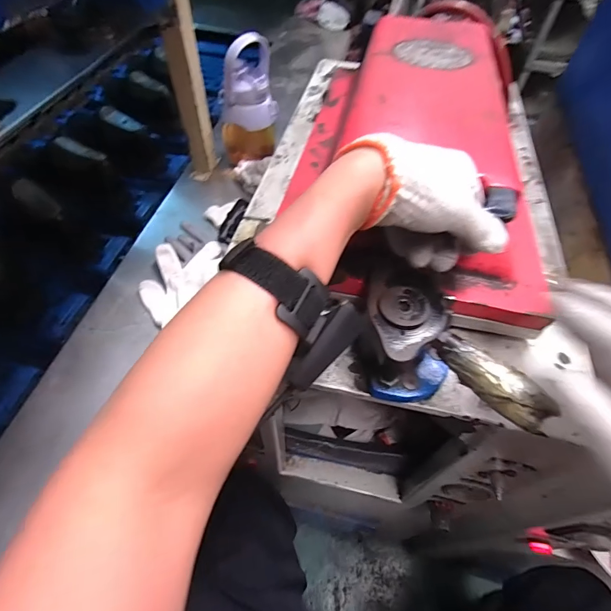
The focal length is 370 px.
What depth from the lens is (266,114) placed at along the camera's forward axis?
72.7cm

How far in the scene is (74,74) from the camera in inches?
42.28

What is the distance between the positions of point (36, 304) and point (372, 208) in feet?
1.872

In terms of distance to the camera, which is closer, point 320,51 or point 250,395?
point 250,395

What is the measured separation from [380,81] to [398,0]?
1322 mm

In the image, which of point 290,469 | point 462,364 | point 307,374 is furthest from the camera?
point 290,469

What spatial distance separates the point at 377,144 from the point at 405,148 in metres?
0.019

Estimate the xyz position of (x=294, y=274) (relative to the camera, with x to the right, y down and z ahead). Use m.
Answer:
(-0.006, -0.017, 0.213)

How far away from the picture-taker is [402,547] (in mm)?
988

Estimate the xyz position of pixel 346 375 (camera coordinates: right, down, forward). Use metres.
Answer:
(0.039, 0.066, 0.350)

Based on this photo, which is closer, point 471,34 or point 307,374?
point 307,374

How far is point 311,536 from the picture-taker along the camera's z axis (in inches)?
39.20

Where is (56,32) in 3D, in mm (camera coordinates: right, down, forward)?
(-719, -787, 1089)

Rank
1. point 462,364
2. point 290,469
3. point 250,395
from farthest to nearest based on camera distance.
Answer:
point 290,469, point 462,364, point 250,395

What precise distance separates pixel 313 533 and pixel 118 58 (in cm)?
150.0

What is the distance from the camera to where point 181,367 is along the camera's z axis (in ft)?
0.613

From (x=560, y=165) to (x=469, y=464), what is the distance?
1.710 feet

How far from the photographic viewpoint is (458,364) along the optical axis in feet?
0.951

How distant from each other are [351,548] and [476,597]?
0.330 meters

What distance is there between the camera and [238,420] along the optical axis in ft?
0.680

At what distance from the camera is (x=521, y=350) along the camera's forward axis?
37.1 cm

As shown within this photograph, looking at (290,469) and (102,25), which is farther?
(102,25)

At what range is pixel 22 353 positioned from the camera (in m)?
0.559
